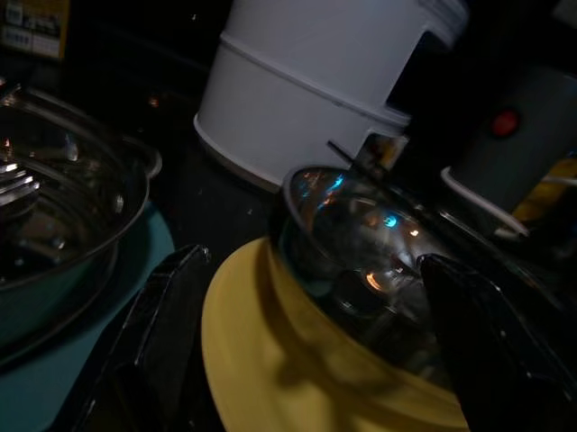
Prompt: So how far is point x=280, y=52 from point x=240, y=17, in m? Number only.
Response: 0.065

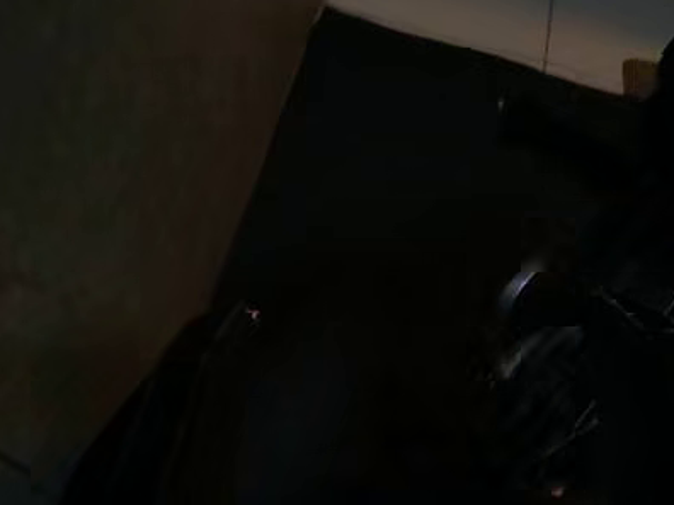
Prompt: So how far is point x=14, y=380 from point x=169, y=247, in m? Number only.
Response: 0.189

